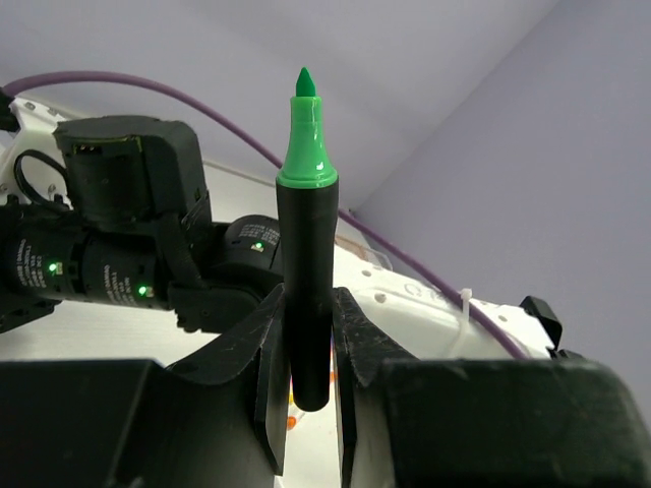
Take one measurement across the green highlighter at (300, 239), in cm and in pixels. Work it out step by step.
Real span ≈ 1.5 cm
Edges: (281, 239), (334, 239)
Apparent span = 334 − 281 = 53 px
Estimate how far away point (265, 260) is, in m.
0.23
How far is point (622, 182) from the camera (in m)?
0.70
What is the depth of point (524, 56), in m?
0.84
